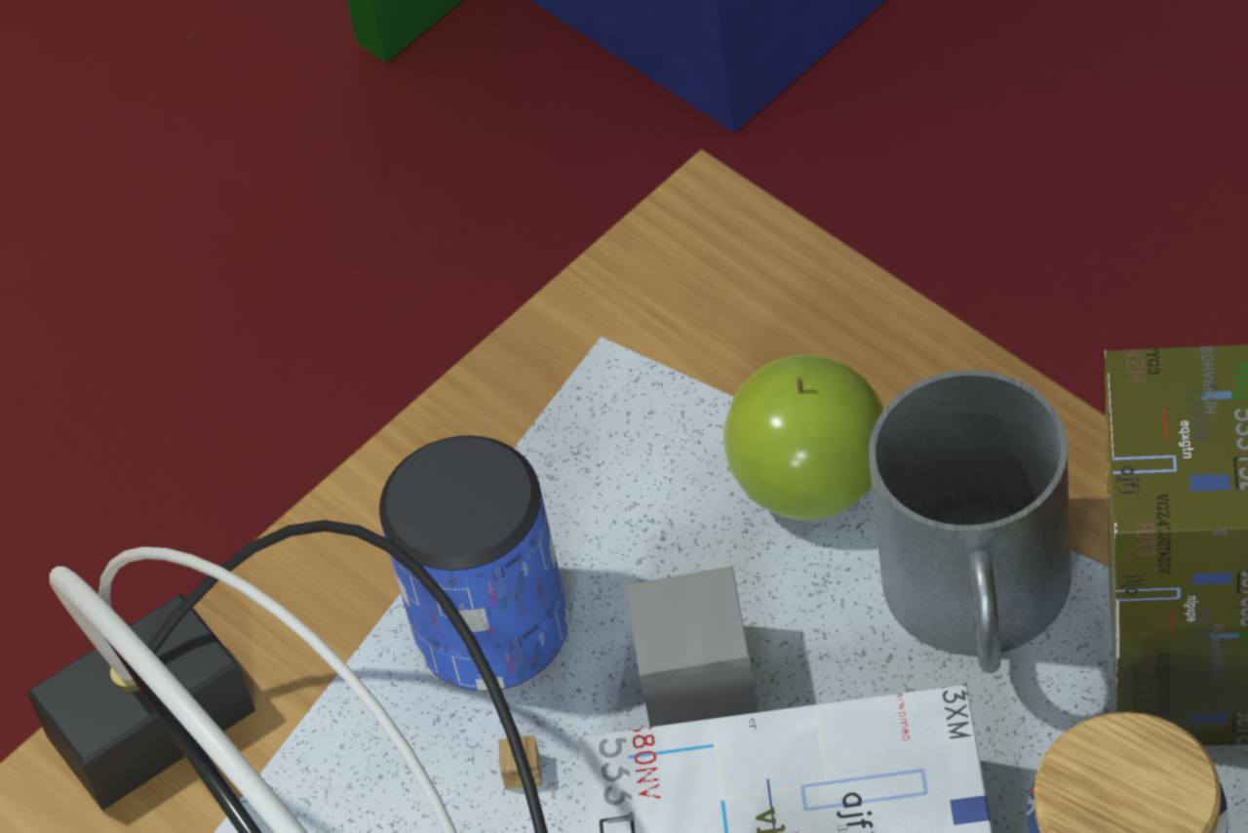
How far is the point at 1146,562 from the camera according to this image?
1.595m

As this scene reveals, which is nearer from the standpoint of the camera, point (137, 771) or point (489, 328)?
point (137, 771)

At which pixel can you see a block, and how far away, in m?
[509,765], 1.729 m

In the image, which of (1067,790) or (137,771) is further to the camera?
(137,771)

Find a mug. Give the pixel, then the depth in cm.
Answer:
(966, 478), 178.9 cm

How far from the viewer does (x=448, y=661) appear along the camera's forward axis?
1.756 m

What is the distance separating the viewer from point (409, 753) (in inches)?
57.80

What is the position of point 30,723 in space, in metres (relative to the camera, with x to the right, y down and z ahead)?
(-0.414, 0.214, 2.639)

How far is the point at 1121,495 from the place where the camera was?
158.9 centimetres

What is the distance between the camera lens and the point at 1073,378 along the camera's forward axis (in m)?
2.714

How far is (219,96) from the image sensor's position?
297.0 centimetres

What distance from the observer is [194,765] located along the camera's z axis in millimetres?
1522

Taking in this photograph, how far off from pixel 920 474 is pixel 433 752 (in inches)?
10.34

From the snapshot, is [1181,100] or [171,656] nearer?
[171,656]

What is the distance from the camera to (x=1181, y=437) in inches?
63.13

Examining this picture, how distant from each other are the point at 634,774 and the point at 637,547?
0.583 ft

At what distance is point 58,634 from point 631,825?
3.642 ft

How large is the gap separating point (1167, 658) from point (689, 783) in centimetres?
21.6

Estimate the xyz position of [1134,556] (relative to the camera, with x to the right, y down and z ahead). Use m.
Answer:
(0.215, 0.059, 1.592)
